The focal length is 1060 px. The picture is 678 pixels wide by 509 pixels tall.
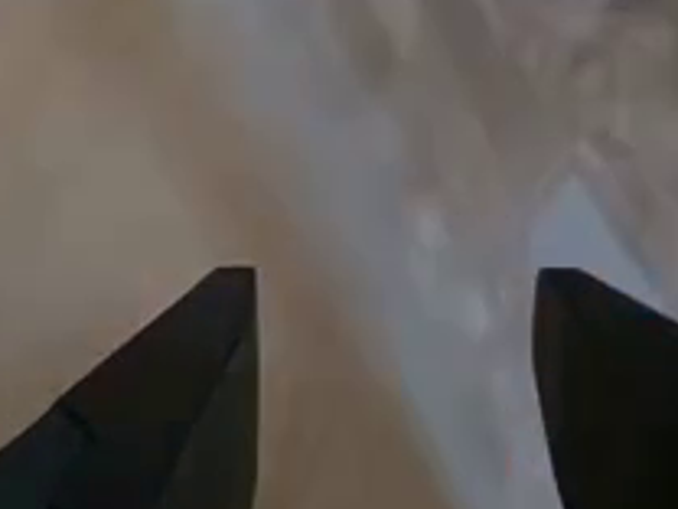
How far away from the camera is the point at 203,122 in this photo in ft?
0.45

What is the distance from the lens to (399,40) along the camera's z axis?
150mm

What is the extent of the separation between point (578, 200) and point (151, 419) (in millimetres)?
98

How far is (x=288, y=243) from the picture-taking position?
0.456 ft

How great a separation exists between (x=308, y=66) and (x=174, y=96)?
20 millimetres

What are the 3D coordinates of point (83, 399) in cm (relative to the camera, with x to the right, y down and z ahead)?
(-1.8, 1.0, 7.6)

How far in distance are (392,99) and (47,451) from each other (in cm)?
9.1

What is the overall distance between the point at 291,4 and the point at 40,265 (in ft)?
0.16

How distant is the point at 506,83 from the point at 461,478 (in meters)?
0.06

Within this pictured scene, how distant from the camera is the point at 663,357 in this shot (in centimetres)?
8.5

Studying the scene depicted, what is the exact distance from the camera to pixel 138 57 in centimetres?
13.6

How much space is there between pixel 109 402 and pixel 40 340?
5.3 cm

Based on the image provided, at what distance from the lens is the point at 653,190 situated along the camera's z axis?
0.530 ft

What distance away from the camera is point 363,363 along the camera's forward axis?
140 millimetres

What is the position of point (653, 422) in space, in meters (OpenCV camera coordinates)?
(0.023, 0.012, 0.081)

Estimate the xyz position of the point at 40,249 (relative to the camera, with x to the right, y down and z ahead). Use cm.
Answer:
(-3.6, -0.1, 12.7)

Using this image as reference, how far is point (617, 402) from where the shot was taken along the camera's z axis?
8.6cm

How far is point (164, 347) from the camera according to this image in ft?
0.28
